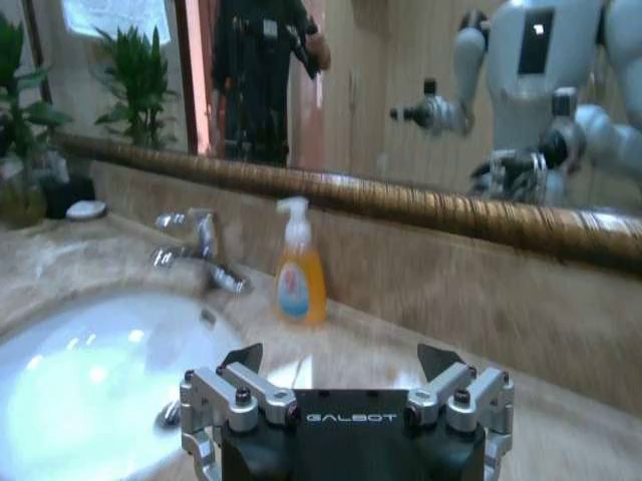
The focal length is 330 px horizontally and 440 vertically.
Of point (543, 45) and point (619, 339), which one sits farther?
point (543, 45)

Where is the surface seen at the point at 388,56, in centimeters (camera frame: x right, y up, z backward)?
(59.0, 132.0, -299.0)

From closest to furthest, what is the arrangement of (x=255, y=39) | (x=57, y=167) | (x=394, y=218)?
(x=394, y=218)
(x=57, y=167)
(x=255, y=39)

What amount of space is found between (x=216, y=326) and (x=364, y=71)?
2456 millimetres

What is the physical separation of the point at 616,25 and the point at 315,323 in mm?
1082

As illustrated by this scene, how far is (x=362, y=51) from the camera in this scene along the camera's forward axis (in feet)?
8.627

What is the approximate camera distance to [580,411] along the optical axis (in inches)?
15.50

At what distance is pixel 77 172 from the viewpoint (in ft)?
3.610

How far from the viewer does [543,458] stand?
1.126 ft

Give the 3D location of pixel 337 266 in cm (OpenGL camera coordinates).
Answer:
(2.3, -2.4, -57.3)

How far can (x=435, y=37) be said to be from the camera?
2.763 metres

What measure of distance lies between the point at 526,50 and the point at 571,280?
856 mm

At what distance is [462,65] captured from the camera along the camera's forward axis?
117.8 cm

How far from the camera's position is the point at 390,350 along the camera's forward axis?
0.490 m

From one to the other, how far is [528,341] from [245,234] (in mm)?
527

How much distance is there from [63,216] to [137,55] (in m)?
0.481

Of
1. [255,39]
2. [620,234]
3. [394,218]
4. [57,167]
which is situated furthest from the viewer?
[255,39]

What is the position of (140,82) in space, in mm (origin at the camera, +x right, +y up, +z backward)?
(-655, 442, -1155)

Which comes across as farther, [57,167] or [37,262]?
[57,167]

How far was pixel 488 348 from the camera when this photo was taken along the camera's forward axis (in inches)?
17.85

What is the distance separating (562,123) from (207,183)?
2.622 feet

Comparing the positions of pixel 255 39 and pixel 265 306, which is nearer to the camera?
pixel 265 306

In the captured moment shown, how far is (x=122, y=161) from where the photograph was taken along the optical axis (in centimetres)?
93.2
